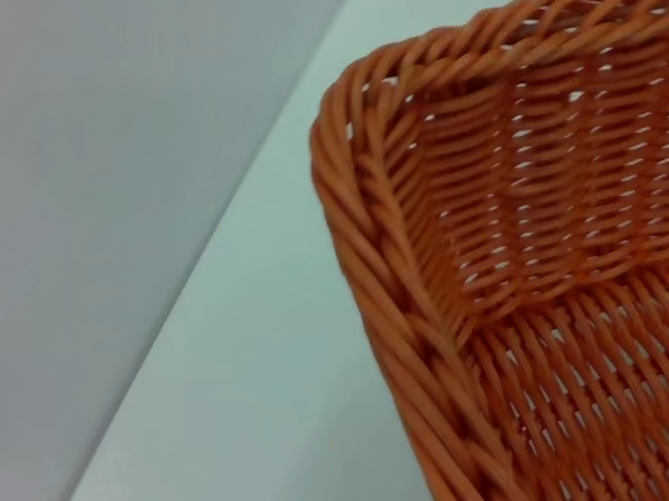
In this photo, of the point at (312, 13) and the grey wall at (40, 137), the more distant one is the point at (312, 13).
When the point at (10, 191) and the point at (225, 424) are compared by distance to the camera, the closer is the point at (10, 191).
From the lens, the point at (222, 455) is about 41 centimetres away.
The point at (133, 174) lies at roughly 40 centimetres from the camera.
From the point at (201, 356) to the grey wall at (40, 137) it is 13 centimetres.
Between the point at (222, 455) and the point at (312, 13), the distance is 21 centimetres.
